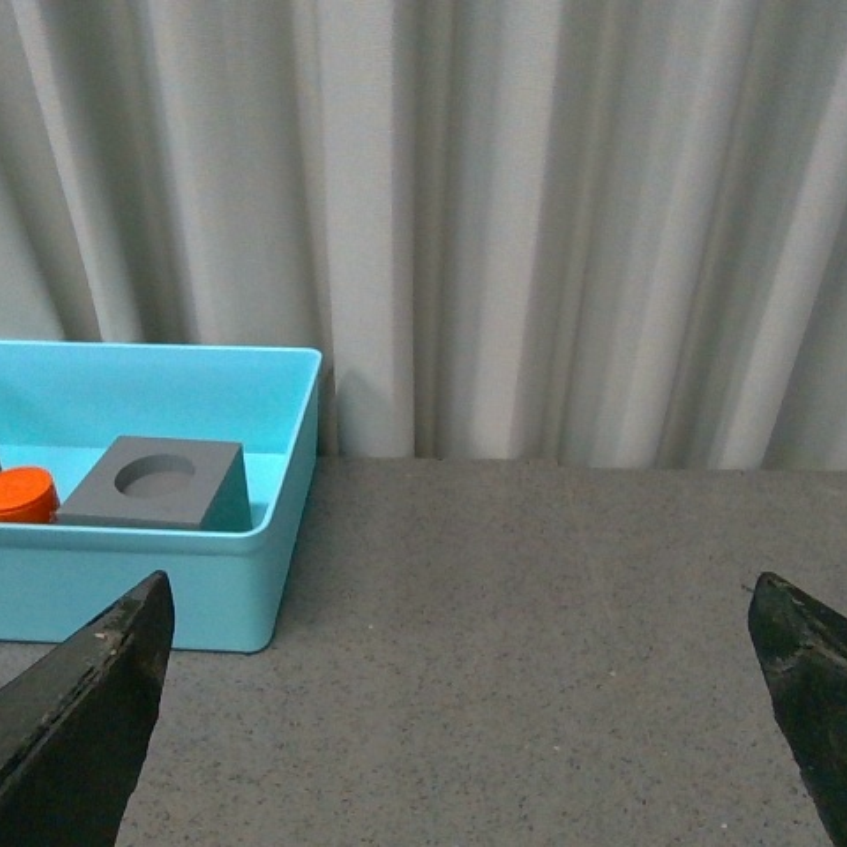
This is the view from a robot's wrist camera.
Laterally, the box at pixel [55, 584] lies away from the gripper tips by 20cm left.
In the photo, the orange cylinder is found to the left of the gripper.
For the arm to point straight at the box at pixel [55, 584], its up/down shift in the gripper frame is 21cm down.
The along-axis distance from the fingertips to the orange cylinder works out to 27cm.
